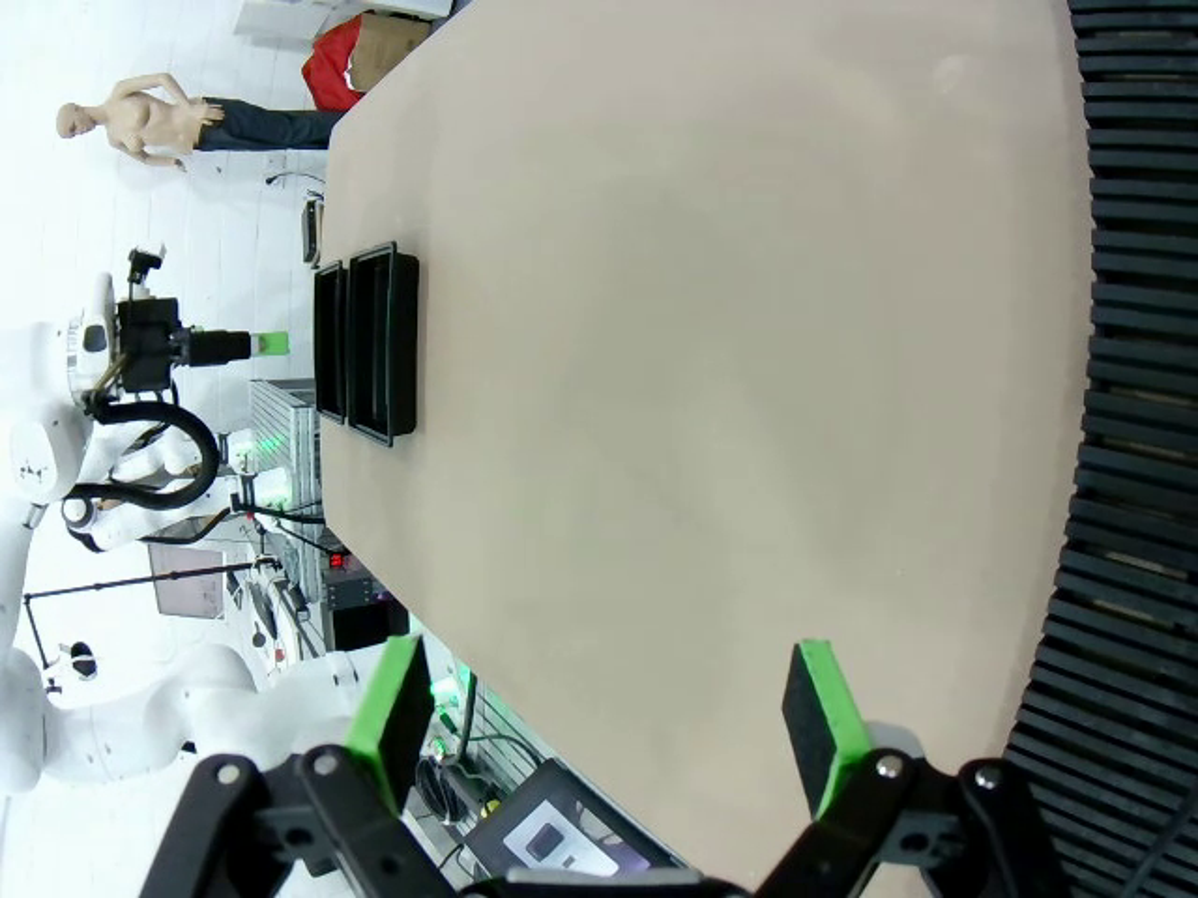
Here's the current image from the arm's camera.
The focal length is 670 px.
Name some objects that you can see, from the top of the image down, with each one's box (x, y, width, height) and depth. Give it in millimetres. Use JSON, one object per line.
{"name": "cardboard box", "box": [348, 13, 83, 79], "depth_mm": 2529}
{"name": "red bag", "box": [301, 15, 62, 95], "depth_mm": 2526}
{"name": "mannequin", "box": [56, 73, 287, 97], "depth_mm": 2190}
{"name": "black plastic tray", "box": [344, 243, 75, 202], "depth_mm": 636}
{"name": "black plastic tray", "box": [313, 262, 33, 161], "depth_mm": 785}

